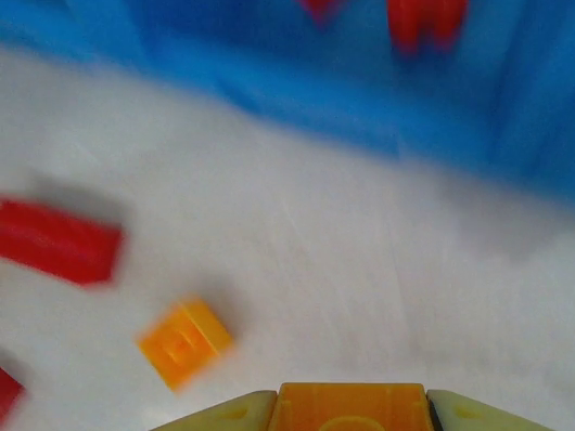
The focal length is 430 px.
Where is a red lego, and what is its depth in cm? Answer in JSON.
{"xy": [76, 248], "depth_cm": 20.8}
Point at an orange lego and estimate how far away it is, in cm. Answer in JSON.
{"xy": [191, 337], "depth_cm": 19.9}
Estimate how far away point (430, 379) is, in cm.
20.3
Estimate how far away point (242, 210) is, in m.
0.21
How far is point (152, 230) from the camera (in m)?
0.22
